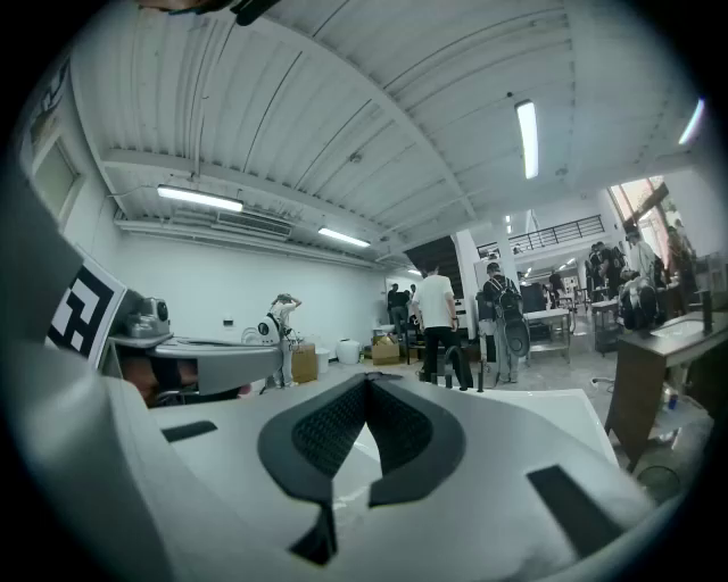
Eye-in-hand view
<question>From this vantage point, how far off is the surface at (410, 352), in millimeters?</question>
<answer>The camera is 3639 mm from the surface at (410, 352).</answer>
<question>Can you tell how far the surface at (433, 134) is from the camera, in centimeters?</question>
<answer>Roughly 139.1 cm from the viewpoint.</answer>
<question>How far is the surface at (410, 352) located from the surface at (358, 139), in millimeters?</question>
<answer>It's about 3863 mm.</answer>
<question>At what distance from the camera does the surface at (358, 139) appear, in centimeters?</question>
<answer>Roughly 146.7 cm.</answer>
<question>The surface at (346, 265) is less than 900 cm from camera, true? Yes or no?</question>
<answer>yes</answer>
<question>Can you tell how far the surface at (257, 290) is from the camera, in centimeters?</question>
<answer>The surface at (257, 290) sits about 303.9 cm away.</answer>
